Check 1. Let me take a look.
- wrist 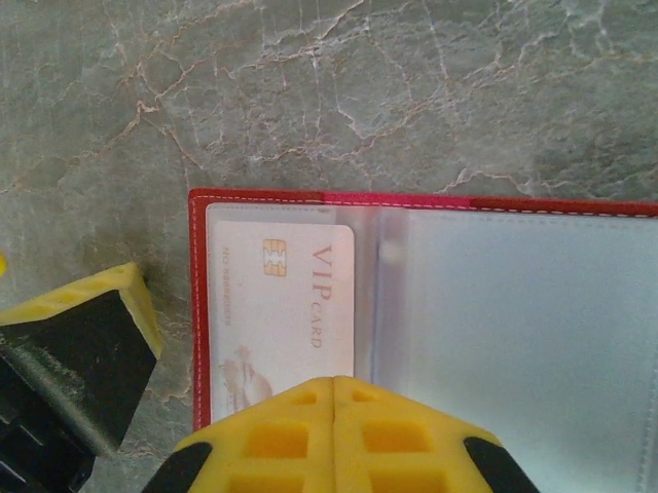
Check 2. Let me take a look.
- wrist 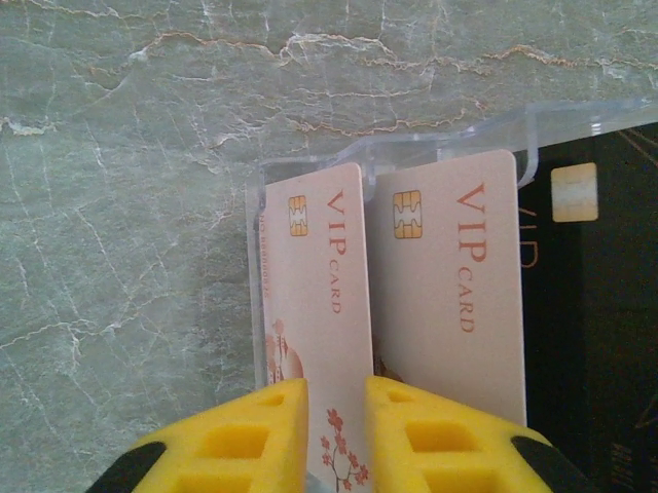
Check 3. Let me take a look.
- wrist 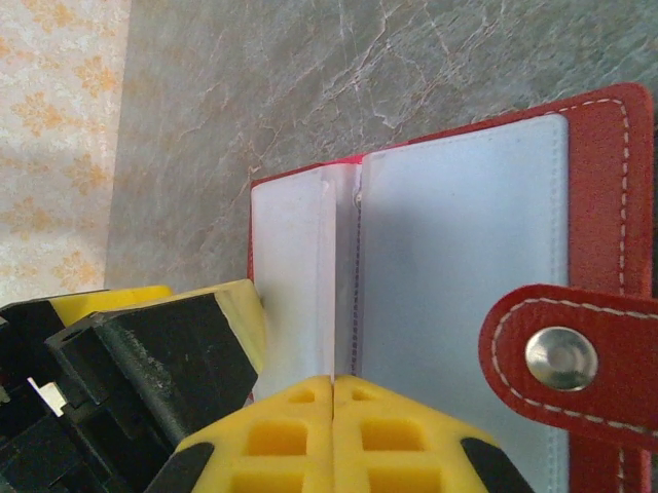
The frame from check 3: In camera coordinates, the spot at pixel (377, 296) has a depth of 11.1 cm.
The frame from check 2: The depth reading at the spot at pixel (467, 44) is 14.9 cm.
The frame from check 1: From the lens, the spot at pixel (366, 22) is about 11.1 cm away.
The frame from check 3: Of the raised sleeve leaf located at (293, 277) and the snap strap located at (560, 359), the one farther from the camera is the raised sleeve leaf.
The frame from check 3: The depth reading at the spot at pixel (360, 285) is 11.6 cm.
